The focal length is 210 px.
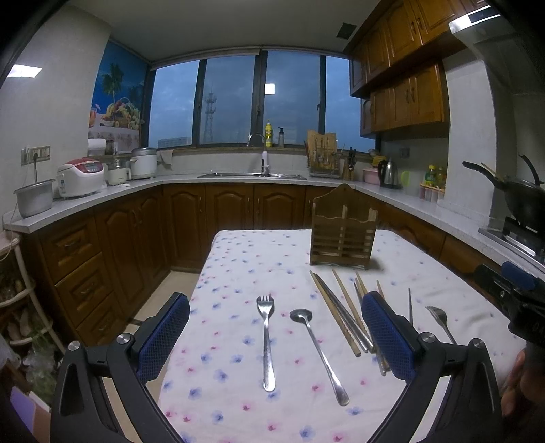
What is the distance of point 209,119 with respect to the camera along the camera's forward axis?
1.859 metres

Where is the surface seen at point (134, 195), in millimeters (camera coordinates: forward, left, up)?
(1091, 849, 210)

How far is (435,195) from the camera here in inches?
41.56

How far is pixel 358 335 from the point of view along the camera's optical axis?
0.794ft

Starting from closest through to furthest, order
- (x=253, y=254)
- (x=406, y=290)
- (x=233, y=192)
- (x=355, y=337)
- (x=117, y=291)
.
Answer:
(x=355, y=337) → (x=406, y=290) → (x=253, y=254) → (x=117, y=291) → (x=233, y=192)

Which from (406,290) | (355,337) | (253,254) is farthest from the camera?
(253,254)

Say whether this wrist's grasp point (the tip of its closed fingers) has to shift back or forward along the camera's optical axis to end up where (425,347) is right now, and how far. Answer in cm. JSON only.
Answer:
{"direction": "back", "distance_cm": 7.7}

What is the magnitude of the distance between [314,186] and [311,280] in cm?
114.1

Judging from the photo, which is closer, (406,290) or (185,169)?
(406,290)

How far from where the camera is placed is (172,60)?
150.7 cm

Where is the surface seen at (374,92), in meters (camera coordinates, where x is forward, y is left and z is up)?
(1.457, -0.868, 1.202)

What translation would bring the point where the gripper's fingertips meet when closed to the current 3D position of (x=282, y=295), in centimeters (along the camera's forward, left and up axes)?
(21.4, -1.3, -7.2)

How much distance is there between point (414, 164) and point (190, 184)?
1734mm

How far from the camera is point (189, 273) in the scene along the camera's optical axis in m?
1.652

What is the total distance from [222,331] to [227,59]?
236.8cm

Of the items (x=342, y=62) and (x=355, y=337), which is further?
(x=342, y=62)

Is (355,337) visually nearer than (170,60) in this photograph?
Yes

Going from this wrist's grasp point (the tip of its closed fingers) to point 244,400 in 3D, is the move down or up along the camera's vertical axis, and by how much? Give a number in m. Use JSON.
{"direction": "down", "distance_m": 0.127}

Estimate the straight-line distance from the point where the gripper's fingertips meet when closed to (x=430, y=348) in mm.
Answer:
96

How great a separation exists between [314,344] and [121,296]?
119.3 centimetres

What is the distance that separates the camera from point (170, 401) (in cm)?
14.5

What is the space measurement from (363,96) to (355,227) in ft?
6.185

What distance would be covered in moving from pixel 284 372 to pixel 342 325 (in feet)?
0.365

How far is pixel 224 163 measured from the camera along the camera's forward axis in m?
1.870

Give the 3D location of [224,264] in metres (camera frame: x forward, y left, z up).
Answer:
(0.453, 0.108, -0.073)

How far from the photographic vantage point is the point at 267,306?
310mm

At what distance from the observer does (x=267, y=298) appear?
0.332 metres
